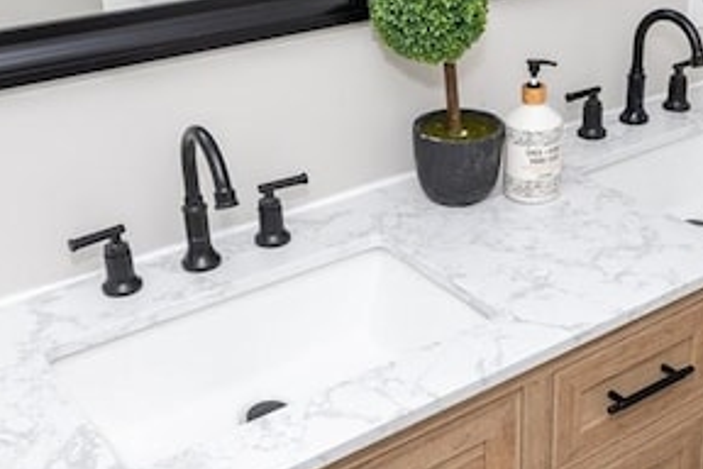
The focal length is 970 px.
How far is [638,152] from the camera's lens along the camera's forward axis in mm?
1567

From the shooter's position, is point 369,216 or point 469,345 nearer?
point 469,345

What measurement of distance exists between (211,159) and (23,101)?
22cm

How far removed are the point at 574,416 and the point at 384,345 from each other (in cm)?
28

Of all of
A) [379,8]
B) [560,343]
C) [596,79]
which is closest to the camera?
[560,343]

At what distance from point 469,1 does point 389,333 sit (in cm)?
45

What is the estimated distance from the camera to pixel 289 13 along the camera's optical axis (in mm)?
1285

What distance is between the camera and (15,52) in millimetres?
1129

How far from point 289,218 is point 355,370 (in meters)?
0.24

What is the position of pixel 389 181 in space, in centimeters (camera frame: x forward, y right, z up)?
(149, 6, 8)

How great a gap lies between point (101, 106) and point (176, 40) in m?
0.12

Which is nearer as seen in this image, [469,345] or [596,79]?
[469,345]

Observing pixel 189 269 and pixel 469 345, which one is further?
pixel 189 269

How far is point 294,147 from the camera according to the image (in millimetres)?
1382

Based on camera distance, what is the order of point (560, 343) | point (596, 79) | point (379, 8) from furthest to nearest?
point (596, 79) → point (379, 8) → point (560, 343)

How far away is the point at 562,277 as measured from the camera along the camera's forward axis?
1202 mm

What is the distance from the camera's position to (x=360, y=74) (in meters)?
1.40

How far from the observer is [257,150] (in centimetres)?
135

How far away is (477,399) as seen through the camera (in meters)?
1.06

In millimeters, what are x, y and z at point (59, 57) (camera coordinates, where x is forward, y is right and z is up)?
(1150, -334, 205)

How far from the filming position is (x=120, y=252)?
1223 mm

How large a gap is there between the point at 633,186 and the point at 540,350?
63 centimetres

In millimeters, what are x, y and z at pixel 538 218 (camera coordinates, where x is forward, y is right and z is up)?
(1355, 265, 22)
